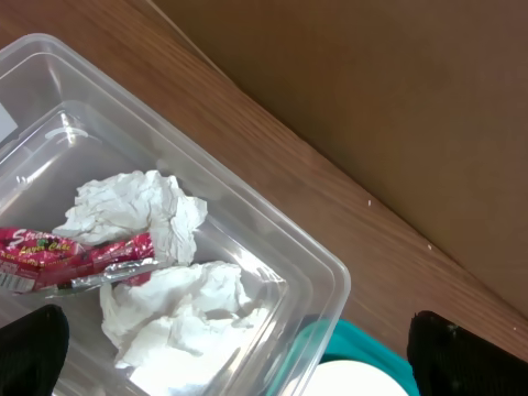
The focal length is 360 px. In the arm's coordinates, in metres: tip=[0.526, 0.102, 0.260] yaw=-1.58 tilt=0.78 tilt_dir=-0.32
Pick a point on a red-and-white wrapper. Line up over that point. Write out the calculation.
Red-and-white wrapper: pixel (30, 262)
Where the gripper would land: (159, 308)
Gap right in the image: about -0.106 m
Gap up in the image: about 0.035 m
Image right, in the arm's axes = (cos(yaw), sin(yaw)) = (cos(-1.58), sin(-1.58)) = (-0.009, -1.000)
Image up, in the arm's axes = (-sin(yaw), cos(yaw)) = (1.000, -0.009)
Move = gap right * image right + gap up * image up = -0.106 * (-0.009, -1.000) + 0.035 * (1.000, -0.009) = (0.036, 0.106) m
Target = tip + move = (0.526, 0.102) + (0.036, 0.106) = (0.562, 0.208) m
Distance to move = sqrt(0.036^2 + 0.106^2) = 0.112 m
Lined up to begin with (within 0.02 m)? 0.112 >= 0.02, so no
